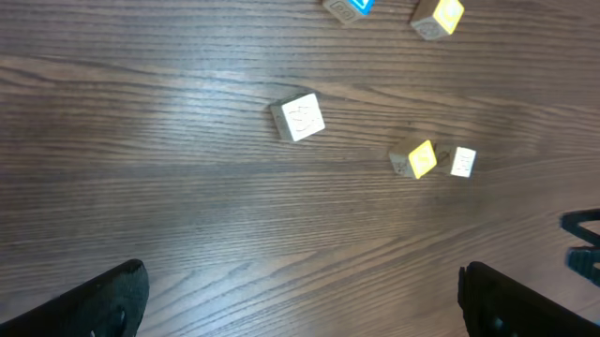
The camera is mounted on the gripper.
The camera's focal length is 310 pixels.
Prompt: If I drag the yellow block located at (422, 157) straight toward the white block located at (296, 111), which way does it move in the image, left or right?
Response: Left

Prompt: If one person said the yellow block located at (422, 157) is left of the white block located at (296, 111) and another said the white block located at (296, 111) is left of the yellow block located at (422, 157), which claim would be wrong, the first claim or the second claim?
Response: The first claim

